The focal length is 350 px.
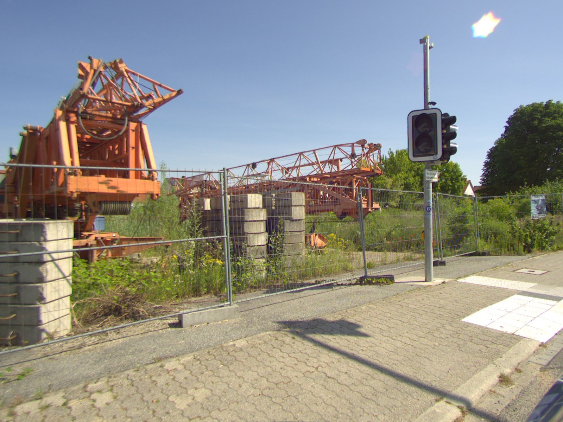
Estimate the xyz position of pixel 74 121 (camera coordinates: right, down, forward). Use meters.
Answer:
(-3.01, -1.25, 5.12)

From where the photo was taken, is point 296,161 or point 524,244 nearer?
point 524,244

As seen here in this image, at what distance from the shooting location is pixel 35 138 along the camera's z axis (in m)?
6.49

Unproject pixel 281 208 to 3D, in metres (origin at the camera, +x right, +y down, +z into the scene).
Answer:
(0.01, -0.07, 9.05)

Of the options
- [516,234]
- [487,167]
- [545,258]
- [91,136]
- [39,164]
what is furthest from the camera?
[487,167]

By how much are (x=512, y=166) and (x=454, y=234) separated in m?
39.3

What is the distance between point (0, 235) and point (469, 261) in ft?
34.4

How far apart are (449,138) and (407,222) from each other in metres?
9.69

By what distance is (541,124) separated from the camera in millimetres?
40443

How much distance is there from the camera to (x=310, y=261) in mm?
8698

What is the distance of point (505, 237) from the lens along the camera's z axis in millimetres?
11901

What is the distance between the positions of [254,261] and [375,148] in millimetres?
6633

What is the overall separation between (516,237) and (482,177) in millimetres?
54902

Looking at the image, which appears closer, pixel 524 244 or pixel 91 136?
pixel 91 136

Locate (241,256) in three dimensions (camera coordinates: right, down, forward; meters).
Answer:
(-0.92, 1.03, 8.17)

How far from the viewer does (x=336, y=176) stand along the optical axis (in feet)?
39.2

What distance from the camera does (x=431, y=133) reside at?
21.6ft

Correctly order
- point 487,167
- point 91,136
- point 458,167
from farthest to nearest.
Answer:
point 458,167, point 487,167, point 91,136

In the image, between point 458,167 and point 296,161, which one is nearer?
point 296,161

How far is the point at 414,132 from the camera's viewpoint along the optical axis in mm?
6985

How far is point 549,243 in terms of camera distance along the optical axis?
11712mm

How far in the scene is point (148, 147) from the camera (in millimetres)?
5615

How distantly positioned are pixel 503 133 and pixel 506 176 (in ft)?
20.3
